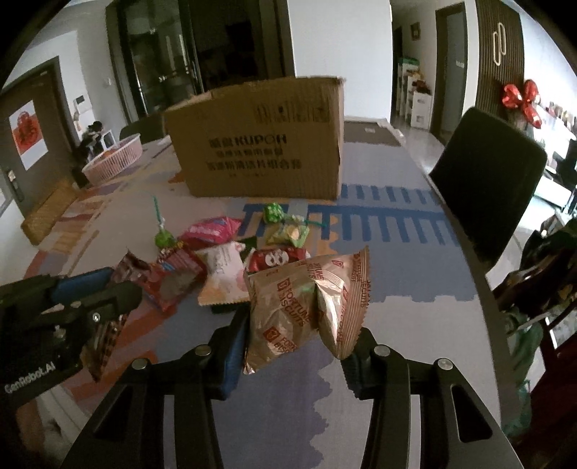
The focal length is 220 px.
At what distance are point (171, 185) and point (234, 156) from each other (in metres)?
0.205

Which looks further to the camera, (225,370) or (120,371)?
(120,371)

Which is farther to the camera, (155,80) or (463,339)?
(155,80)

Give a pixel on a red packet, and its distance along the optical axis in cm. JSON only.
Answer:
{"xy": [277, 257], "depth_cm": 20.5}

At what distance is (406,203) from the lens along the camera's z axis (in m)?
0.278

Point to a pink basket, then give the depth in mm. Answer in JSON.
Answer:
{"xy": [115, 156], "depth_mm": 495}

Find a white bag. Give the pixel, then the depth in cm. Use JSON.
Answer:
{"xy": [222, 274], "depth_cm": 17.4}

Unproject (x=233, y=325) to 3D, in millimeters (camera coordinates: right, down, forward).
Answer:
(-27, 35, 95)

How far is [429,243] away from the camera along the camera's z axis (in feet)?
0.738

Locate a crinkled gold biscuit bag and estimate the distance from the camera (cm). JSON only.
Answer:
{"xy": [306, 307], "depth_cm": 9.6}

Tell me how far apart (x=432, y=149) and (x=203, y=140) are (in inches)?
113.42

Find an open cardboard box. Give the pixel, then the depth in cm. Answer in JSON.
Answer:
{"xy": [259, 144], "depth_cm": 24.4}

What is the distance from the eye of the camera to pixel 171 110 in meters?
0.219

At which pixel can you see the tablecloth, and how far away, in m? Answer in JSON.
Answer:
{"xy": [389, 260], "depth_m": 0.217}

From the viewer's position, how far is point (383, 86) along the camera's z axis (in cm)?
102.3

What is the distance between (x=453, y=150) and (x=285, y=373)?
0.799m

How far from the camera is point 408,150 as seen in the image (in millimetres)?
403

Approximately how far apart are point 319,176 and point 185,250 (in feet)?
0.596

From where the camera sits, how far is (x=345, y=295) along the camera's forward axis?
0.310ft

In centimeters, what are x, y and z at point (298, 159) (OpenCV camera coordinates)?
(0.8, -10.6, 25.2)

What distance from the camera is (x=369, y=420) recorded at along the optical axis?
0.118 m

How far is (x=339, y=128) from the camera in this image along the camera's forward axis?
215mm

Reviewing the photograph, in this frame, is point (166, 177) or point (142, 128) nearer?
point (166, 177)
